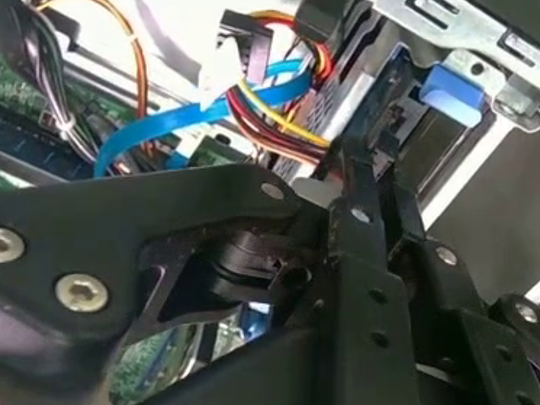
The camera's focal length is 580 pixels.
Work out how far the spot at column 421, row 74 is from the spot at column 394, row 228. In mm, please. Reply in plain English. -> Straight-line distance, the spot at column 421, row 74 to the spot at column 394, row 228: 47 mm.
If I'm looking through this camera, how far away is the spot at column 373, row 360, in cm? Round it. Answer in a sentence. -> The distance between the lens and the spot at column 373, row 360 is 8 cm.
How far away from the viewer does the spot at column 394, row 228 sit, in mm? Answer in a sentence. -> The range from the camera to the spot at column 394, row 228 is 134 mm.
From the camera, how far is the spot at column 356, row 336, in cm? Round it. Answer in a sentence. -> In camera coordinates, the spot at column 356, row 336 has a depth of 8 cm.
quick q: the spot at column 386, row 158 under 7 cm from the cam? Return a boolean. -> False
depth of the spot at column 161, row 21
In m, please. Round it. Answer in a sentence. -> From the viewpoint of this photo, the spot at column 161, row 21 is 0.31 m away.
